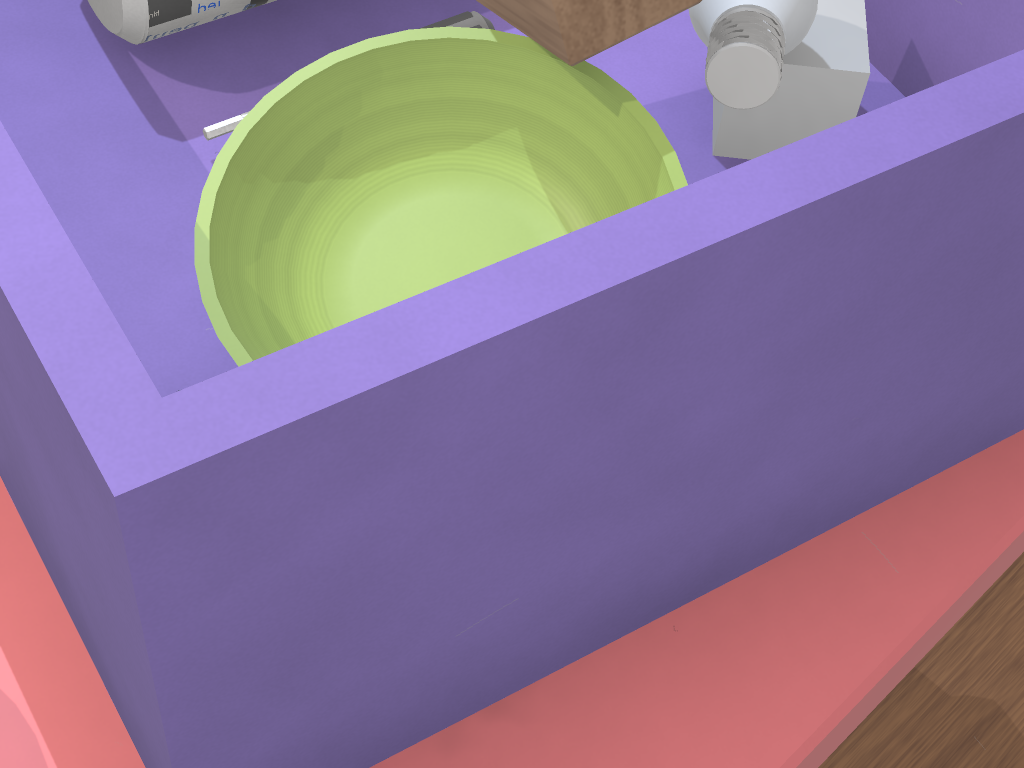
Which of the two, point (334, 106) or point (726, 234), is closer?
point (726, 234)

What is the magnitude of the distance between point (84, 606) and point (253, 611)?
62mm

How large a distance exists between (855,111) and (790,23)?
4.3 centimetres

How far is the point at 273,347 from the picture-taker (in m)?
0.33

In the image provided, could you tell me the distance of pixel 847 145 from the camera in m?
0.25

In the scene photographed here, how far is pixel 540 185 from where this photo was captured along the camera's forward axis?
1.184 ft

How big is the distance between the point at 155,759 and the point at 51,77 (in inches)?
7.87

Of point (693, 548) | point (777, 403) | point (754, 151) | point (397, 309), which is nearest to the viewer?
point (397, 309)

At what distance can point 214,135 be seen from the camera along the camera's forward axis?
0.40 m

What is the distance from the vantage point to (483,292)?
0.757 feet

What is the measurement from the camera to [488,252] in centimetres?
35.5

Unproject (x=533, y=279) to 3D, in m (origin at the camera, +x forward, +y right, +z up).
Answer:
(0.233, 0.003, 0.015)

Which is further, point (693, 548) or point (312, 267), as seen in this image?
point (312, 267)

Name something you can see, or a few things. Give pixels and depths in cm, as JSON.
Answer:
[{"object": "bulb", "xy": [749, 45], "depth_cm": 35.1}]

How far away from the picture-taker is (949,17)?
0.41 metres

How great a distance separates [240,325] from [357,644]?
0.273ft

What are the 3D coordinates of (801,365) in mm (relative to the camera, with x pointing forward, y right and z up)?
(286, 50, 3)

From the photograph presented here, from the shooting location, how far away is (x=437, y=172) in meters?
0.36
